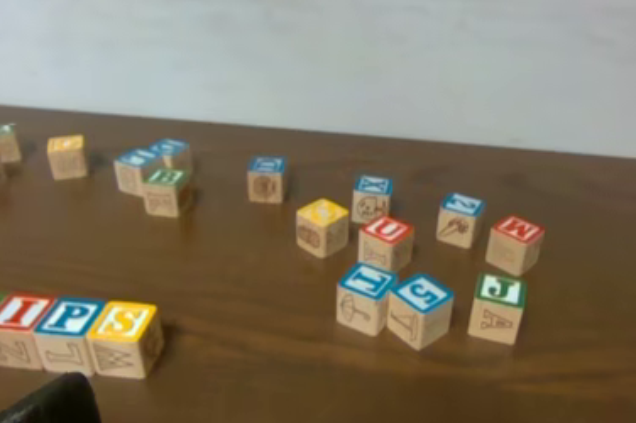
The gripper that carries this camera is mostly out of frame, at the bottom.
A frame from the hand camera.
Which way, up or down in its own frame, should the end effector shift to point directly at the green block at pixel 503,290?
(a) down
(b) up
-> a
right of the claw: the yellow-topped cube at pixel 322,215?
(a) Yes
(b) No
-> b
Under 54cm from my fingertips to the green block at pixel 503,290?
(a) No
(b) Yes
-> b
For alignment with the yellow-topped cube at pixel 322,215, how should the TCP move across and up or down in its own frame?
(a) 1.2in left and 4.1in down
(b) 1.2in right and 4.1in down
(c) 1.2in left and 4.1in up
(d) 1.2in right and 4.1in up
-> a
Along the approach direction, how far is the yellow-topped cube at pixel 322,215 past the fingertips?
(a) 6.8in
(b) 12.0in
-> b
